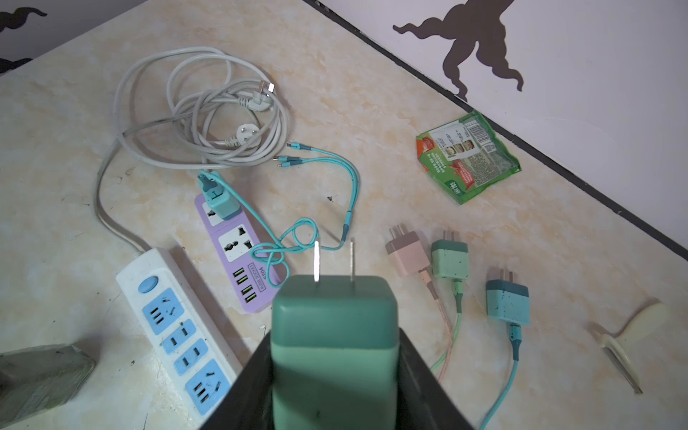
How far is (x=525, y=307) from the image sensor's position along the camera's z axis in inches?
11.73

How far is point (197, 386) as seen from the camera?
0.805 ft

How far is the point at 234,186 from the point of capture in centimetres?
35.5

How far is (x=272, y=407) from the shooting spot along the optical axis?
0.259 ft

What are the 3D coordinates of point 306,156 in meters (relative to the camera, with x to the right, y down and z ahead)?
(-0.043, -0.072, 0.382)

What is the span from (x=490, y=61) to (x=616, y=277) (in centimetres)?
36.1

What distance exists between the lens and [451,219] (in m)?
0.36

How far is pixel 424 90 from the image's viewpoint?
0.45 metres

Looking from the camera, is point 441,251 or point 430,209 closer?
point 441,251

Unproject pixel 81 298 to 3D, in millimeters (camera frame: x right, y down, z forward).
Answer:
(-305, 107, 290)

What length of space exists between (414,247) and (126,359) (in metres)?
0.36

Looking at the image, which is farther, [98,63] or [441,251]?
[98,63]

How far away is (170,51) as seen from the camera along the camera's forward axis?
1.405ft

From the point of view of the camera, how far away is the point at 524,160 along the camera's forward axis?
411 millimetres

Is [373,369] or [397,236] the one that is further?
[397,236]

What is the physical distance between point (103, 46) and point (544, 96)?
30.15 inches

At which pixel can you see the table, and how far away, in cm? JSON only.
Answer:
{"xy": [372, 111], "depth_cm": 42.3}

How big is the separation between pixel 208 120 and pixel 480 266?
457 mm
